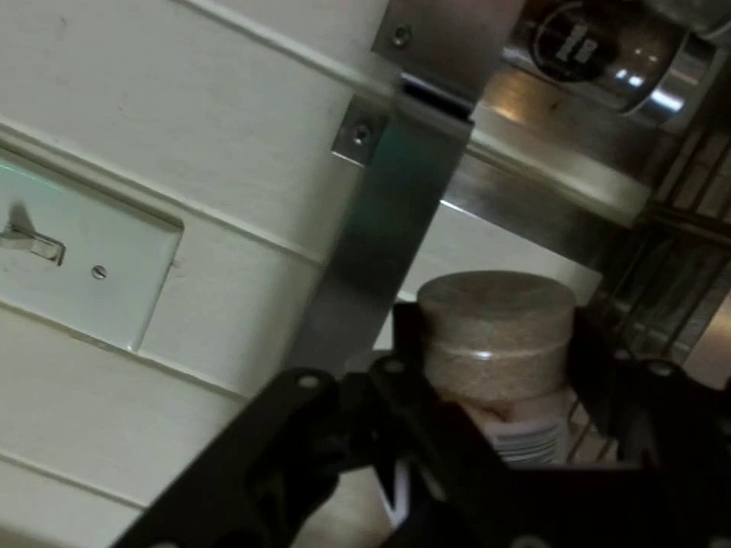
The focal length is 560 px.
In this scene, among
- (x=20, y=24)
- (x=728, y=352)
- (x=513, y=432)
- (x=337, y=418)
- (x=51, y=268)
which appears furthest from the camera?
(x=51, y=268)

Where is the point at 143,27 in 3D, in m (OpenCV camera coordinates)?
(-0.095, -0.106, 0.245)

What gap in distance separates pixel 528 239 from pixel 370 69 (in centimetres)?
10.7

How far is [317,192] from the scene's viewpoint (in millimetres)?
262

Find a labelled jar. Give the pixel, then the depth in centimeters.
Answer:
(598, 57), 20.3 centimeters

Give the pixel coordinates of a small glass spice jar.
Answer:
(491, 374)

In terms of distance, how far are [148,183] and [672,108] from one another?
0.226m

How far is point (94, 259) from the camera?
10.60 inches

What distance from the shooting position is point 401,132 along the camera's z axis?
180 mm

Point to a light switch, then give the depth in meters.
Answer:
[33, 235], 0.266 meters

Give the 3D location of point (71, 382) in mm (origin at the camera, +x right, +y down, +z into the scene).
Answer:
(-147, 55, 287)

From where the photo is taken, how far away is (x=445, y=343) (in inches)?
5.73

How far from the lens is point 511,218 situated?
0.261 m

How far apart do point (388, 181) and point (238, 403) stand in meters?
0.161

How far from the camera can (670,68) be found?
8.01 inches

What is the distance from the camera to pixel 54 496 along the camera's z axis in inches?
11.98

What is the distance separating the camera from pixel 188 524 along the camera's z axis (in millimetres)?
81

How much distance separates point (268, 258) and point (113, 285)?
7.5 centimetres

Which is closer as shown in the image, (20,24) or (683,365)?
(683,365)

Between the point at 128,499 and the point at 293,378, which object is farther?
the point at 128,499
